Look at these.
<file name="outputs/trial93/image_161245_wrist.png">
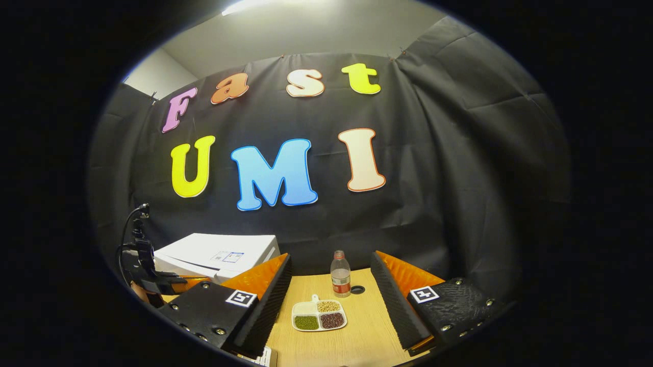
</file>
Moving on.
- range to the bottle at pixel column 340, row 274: 424 mm
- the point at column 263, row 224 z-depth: 623 mm
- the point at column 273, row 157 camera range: 635 mm
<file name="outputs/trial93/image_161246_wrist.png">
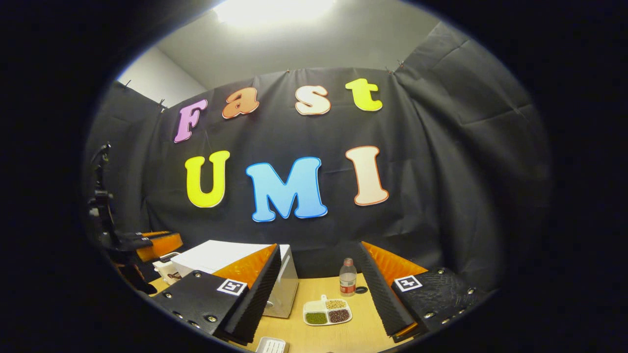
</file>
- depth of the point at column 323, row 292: 466 mm
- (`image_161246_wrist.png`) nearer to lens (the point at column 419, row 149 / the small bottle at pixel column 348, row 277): The small bottle at pixel column 348, row 277
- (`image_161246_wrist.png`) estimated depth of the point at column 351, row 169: 714 mm
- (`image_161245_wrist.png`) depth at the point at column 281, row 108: 643 mm
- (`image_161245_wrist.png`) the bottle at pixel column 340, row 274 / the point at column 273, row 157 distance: 548 mm
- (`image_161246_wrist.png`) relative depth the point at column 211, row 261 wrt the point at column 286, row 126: -350 mm
